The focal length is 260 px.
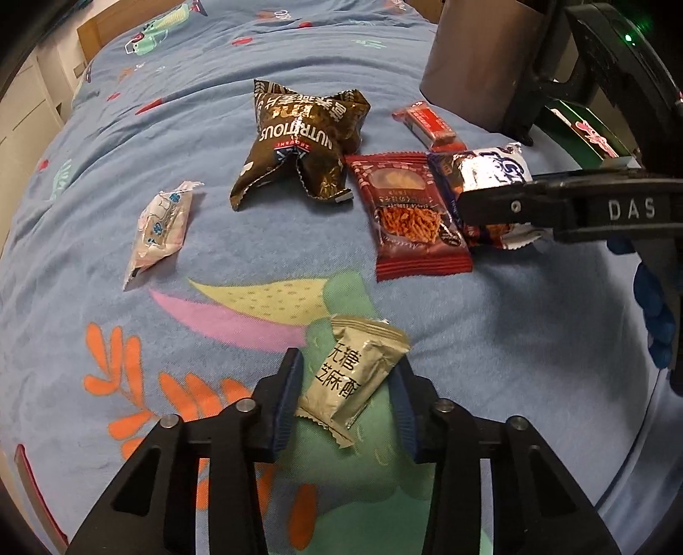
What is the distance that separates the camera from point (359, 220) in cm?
13.6

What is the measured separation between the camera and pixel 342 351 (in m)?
0.104

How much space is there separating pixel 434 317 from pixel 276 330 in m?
0.073

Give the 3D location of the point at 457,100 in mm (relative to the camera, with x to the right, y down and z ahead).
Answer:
(115, -187, 194)

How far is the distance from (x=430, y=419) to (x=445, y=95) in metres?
0.283

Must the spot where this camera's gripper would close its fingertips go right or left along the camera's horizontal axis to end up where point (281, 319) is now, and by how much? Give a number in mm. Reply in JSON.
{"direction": "left", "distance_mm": 27}

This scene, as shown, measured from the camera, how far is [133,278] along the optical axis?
0.379 ft

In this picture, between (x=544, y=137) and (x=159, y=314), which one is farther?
(x=544, y=137)

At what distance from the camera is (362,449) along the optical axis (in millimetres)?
96

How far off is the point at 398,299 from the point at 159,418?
131 mm

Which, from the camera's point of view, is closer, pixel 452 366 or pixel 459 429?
pixel 459 429

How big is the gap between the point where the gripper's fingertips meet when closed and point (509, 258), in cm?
11.1

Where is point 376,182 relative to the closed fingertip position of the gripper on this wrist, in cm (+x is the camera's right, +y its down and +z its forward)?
(1.9, -9.5, 0.9)

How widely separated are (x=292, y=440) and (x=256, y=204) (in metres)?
0.121

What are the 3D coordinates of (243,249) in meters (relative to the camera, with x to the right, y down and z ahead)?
(-0.050, -0.020, 0.126)

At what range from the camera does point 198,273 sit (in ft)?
0.393

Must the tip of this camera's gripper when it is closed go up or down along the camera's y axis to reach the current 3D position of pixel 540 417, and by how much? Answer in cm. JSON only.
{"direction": "down", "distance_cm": 3.3}

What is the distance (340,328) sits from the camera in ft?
0.364

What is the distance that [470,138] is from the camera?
174mm

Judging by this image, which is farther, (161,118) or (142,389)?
(161,118)

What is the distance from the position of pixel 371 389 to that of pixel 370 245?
0.069m

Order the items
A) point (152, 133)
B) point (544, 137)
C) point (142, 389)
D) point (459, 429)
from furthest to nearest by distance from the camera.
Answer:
point (544, 137) → point (152, 133) → point (142, 389) → point (459, 429)

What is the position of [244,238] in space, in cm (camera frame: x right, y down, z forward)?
(-5.1, -2.6, 12.8)

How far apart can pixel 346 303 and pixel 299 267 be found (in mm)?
29

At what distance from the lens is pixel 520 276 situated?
0.127 metres

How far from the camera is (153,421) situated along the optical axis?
0.295ft

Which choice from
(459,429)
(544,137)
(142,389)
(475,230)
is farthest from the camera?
(544,137)
